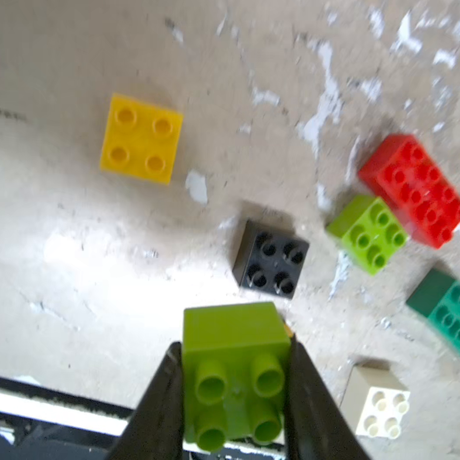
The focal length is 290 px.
The range from the camera to the yellow brick at (142,138) is thirteen centimetres.
The lime green brick at (233,372) is at a depth of eight centimetres.
The direct distance between the black brick at (269,260) and the red brick at (414,190) works out to nine centimetres.
